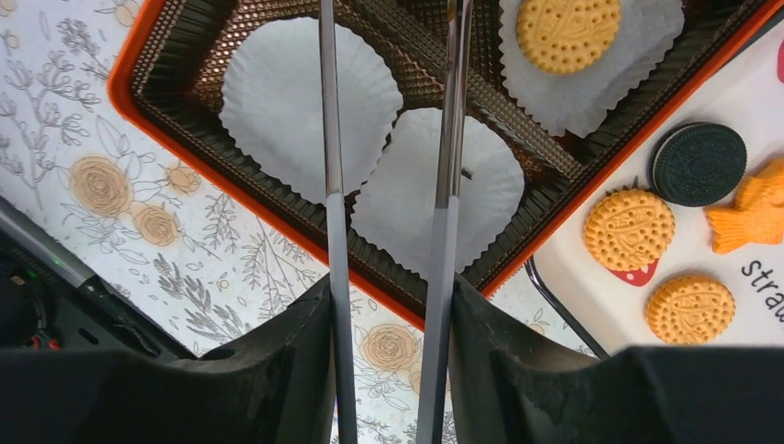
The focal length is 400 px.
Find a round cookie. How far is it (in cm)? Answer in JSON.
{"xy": [630, 222], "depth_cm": 22.7}
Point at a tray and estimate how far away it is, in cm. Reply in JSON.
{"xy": [189, 32], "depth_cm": 18.7}
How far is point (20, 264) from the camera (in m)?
0.27
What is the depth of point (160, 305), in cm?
27.7
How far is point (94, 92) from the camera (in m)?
0.23
